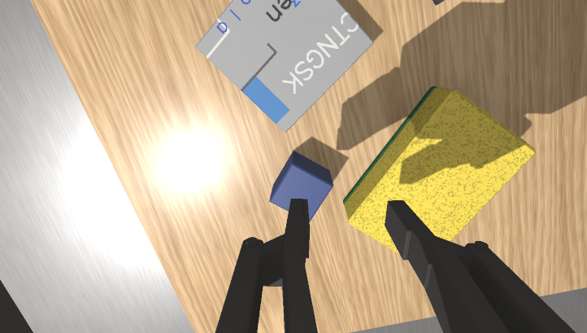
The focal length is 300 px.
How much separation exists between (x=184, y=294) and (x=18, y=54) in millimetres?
210

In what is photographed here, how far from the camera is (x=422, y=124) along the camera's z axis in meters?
0.179

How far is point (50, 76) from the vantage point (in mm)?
204

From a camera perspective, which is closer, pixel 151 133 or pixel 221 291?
pixel 151 133

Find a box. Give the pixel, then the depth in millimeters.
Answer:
(284, 43), 173 millimeters

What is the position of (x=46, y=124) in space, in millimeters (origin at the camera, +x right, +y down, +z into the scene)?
(-173, -29, 215)

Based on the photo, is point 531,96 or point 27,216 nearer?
point 531,96

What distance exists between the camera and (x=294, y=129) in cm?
21.0

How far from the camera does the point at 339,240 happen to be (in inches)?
9.37

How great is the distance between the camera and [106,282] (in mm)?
258

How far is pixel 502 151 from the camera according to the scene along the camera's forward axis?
0.582 feet

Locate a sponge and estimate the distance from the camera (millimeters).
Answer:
[437,167], 182 millimeters

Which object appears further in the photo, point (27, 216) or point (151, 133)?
point (27, 216)

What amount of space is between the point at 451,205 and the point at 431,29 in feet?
0.363

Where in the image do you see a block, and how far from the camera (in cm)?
(302,183), 19.1 cm

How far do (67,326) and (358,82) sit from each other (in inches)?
12.90

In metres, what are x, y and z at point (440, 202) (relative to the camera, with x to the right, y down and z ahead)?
(0.093, 0.022, 0.189)

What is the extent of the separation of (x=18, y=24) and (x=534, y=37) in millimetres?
324

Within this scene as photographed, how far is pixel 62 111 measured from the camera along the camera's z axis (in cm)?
21.1

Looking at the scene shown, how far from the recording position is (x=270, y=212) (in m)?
0.232
